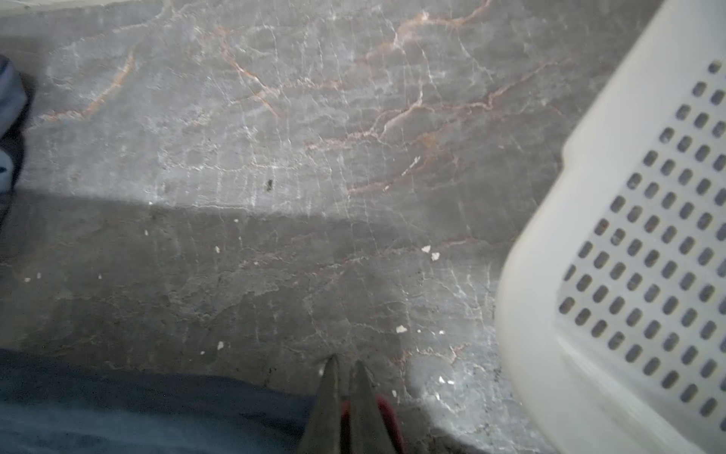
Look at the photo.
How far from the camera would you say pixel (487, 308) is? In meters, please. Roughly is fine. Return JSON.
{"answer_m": 0.16}

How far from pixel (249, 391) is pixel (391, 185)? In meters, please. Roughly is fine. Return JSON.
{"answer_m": 0.17}

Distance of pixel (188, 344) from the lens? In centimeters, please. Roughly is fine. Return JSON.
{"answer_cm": 20}

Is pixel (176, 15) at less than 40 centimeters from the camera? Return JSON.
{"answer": true}

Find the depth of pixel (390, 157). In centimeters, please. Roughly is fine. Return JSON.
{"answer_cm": 19}

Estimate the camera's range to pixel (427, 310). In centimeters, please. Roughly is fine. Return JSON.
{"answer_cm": 17}

